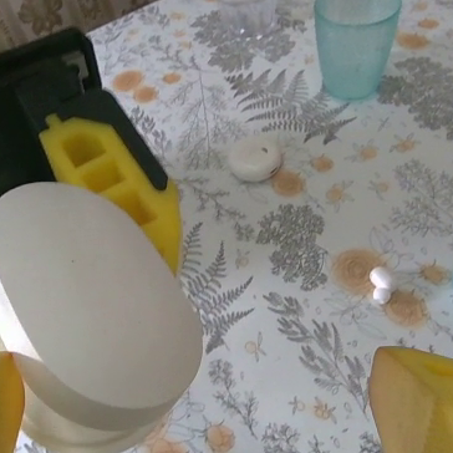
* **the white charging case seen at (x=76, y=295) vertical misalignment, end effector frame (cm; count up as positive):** 1.2
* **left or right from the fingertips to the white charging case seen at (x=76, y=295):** left
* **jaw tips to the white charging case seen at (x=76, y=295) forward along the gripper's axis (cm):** 0.8
